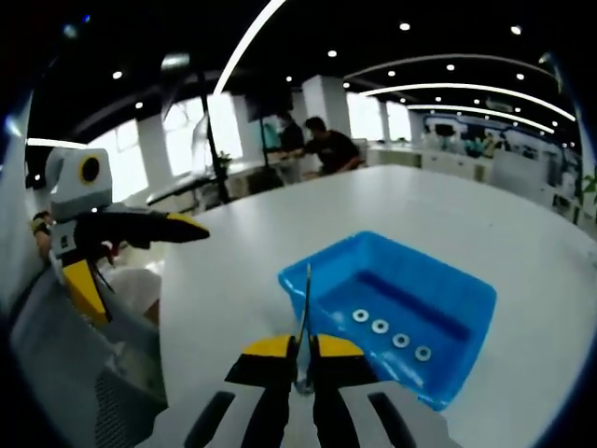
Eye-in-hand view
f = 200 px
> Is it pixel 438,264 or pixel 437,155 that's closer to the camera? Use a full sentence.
Of pixel 438,264 and pixel 437,155, the camera is closer to pixel 438,264.
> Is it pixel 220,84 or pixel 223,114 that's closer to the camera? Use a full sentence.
Of pixel 220,84 and pixel 223,114, the camera is closer to pixel 220,84.
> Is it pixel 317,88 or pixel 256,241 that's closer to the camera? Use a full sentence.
Of pixel 317,88 and pixel 256,241, the camera is closer to pixel 256,241.
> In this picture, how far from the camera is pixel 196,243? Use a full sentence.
The camera is separated from pixel 196,243 by 0.40 m.
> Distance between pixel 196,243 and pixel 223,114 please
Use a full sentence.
A straight line from pixel 196,243 to pixel 223,114 would be 4.08 m long.
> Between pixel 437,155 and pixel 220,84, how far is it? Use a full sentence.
The Euclidean distance from pixel 220,84 to pixel 437,155 measures 3.67 m.
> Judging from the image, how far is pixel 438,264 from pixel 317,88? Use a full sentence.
The distance from pixel 438,264 to pixel 317,88 is 4.08 m.
